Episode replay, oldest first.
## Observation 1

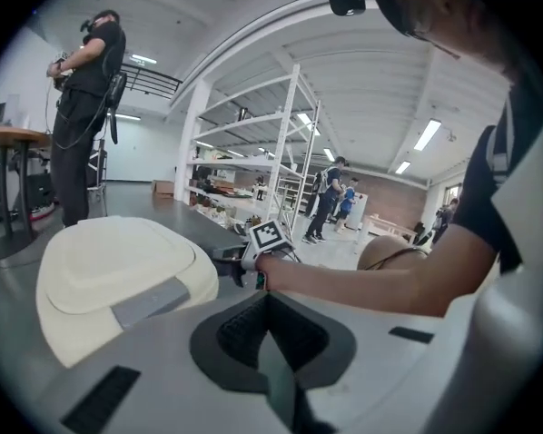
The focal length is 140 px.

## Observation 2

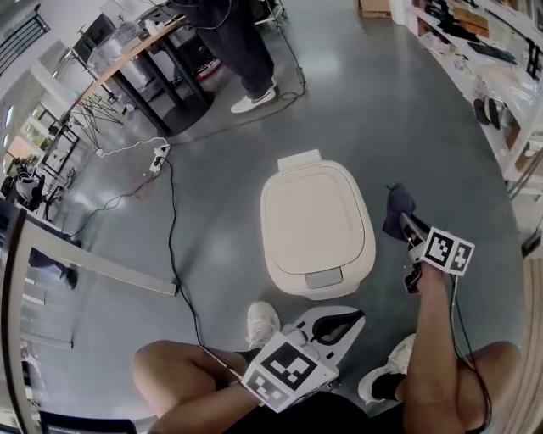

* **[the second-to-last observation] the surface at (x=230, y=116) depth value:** 1.86m
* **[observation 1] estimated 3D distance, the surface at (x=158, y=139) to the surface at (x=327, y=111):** 5.42m
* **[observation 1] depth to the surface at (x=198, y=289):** 0.12m
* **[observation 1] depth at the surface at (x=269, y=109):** 1.56m
